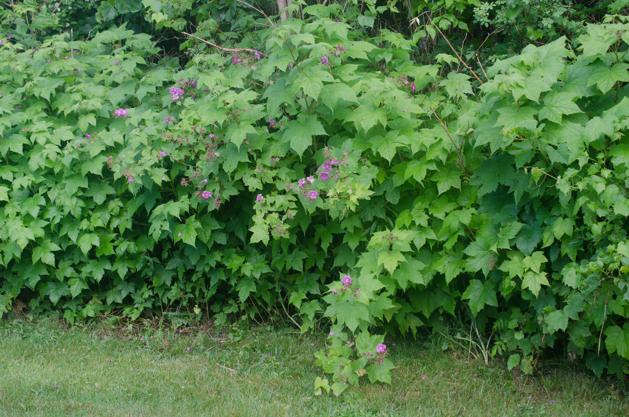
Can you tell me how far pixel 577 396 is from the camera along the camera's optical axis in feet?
9.18

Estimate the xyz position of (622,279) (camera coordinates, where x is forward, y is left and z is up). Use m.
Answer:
(2.46, -1.62, -0.37)

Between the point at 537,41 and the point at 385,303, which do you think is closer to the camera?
the point at 385,303

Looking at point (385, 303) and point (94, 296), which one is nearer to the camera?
point (385, 303)

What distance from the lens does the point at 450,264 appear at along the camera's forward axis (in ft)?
10.2

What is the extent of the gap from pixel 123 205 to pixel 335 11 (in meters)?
2.52

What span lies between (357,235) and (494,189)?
1012 millimetres

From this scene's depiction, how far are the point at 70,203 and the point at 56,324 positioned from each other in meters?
1.13

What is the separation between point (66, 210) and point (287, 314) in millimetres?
2022

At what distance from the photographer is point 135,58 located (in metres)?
4.14

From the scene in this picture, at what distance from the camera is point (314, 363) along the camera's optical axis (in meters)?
3.29

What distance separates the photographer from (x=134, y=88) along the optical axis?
411 cm

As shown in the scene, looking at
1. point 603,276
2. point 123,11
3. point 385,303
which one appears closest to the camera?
point 603,276

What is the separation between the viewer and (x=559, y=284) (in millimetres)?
2795

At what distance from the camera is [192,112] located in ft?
11.6

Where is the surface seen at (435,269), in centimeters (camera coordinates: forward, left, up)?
(314, -81, -41)

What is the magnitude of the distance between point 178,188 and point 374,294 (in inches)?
73.0

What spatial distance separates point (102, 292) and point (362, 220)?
2543 mm

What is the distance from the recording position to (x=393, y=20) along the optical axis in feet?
18.0

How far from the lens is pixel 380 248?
3.09m

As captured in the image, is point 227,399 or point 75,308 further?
point 75,308

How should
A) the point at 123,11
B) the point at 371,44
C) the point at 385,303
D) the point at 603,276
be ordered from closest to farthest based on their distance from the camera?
1. the point at 603,276
2. the point at 385,303
3. the point at 371,44
4. the point at 123,11

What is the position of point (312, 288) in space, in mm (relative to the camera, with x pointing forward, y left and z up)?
(3684, 16, -628)
